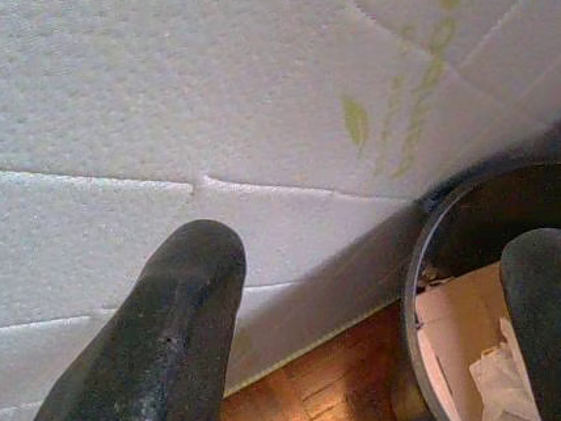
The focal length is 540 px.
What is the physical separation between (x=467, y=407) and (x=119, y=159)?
404mm

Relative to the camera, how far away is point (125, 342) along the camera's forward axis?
66 millimetres

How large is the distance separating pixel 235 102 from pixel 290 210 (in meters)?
0.12

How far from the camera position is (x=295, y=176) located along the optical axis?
11.67 inches

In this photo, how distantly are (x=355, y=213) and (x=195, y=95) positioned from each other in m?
0.20

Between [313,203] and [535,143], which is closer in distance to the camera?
[313,203]

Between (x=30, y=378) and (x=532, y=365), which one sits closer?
(x=532, y=365)

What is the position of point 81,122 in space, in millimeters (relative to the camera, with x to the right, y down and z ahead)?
(-69, -30, 193)

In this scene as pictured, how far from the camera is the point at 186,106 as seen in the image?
21.1 centimetres

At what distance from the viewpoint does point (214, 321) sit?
0.267 feet

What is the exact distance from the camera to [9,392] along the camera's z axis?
13.75 inches

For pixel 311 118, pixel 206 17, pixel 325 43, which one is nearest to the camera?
pixel 206 17

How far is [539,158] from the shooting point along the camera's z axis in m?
0.45

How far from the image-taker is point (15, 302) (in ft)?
0.87

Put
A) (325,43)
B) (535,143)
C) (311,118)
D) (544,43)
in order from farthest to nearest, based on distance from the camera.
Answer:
(535,143), (544,43), (311,118), (325,43)

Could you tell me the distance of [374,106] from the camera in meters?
0.28

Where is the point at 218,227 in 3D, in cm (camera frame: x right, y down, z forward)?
(-1.1, 0.3, 9.8)

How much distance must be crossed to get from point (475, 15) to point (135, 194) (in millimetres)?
182

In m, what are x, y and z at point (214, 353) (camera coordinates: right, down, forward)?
(-0.010, 0.022, 0.082)

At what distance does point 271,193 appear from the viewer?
0.30 m

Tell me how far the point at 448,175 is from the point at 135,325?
385 mm

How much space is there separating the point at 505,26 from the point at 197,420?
0.895 feet

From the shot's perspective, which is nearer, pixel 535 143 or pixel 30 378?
pixel 30 378
